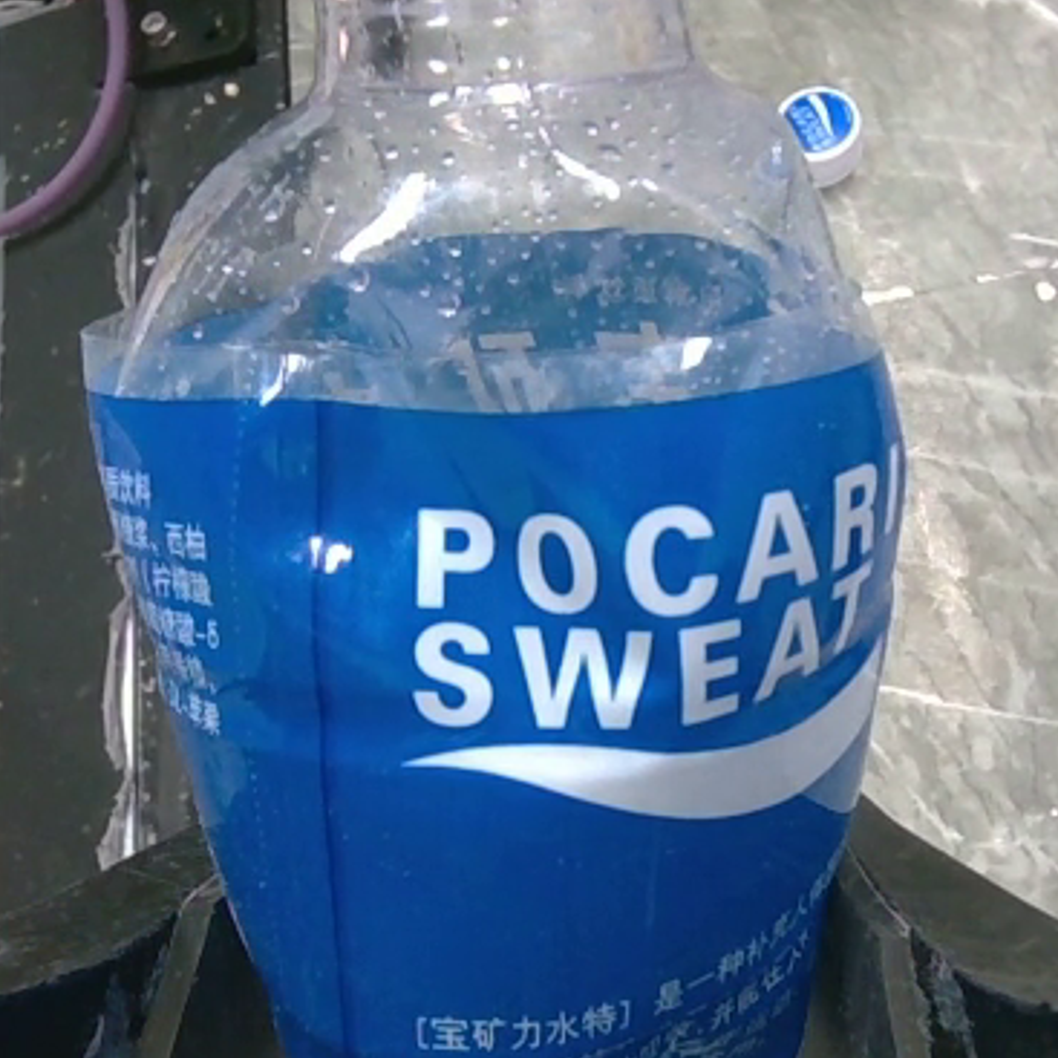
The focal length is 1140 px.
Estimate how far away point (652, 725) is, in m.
0.066
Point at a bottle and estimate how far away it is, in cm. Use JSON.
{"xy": [500, 425], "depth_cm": 6.2}
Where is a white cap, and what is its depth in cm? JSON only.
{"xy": [825, 116], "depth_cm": 37.8}
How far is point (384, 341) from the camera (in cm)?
6.7
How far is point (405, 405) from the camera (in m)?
0.064
